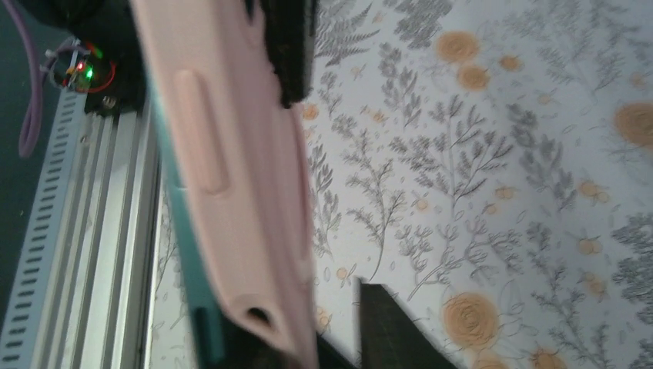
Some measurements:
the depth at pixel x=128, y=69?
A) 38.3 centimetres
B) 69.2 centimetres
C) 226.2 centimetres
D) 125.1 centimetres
A
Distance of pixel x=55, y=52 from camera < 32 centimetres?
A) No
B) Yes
A
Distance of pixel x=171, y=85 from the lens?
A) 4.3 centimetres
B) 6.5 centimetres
A
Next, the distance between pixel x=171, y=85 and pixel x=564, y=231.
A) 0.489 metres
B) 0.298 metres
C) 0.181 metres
B
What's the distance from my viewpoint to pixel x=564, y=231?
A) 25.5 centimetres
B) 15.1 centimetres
A
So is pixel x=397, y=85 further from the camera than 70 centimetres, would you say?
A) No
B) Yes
A
